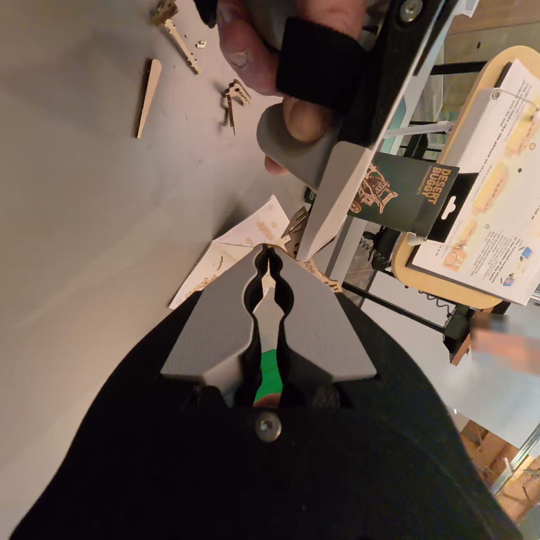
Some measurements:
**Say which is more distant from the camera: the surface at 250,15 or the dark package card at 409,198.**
dark package card at 409,198

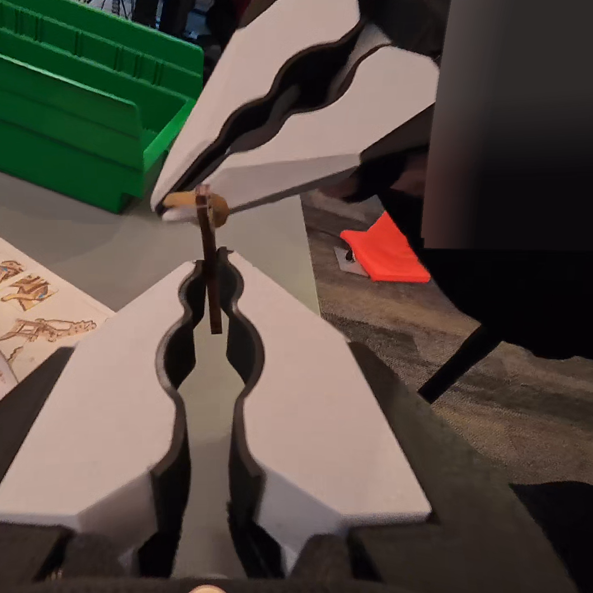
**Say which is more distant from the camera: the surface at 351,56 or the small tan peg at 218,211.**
surface at 351,56

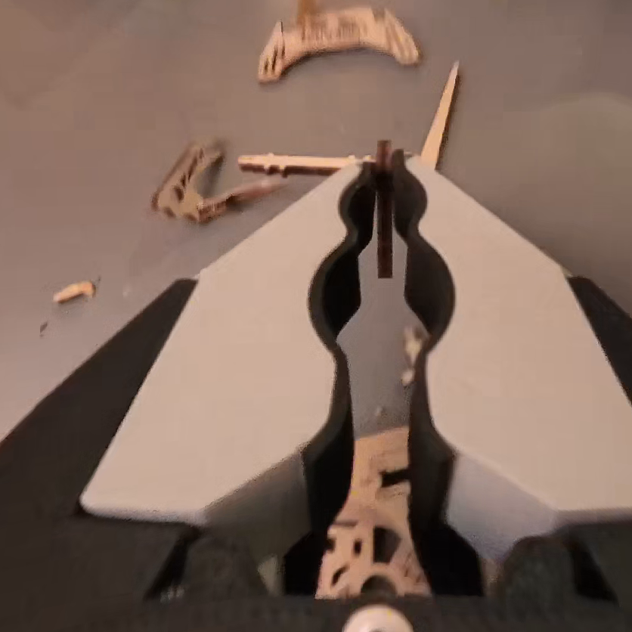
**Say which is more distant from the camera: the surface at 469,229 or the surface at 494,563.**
surface at 469,229

